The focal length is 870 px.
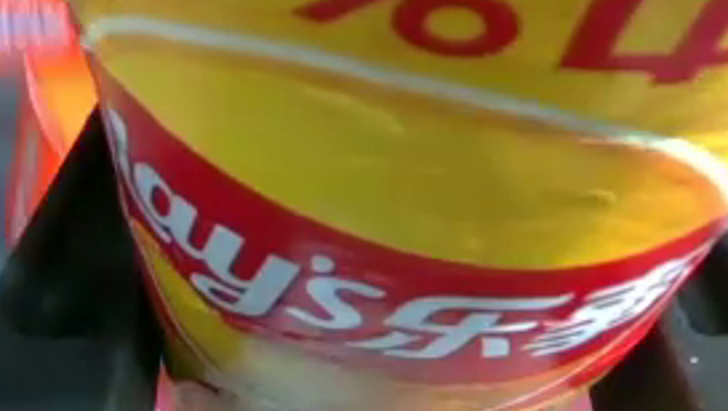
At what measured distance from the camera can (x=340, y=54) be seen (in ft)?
0.164

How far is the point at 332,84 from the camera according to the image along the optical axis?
0.052m

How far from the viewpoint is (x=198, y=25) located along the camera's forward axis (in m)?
0.051

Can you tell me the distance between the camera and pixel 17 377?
0.257ft

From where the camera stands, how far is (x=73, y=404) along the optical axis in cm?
7.7

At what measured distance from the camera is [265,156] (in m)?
0.058

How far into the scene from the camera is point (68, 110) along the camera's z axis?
0.320 m

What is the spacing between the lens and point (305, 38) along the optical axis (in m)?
0.050

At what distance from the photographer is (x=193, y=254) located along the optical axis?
2.81 inches
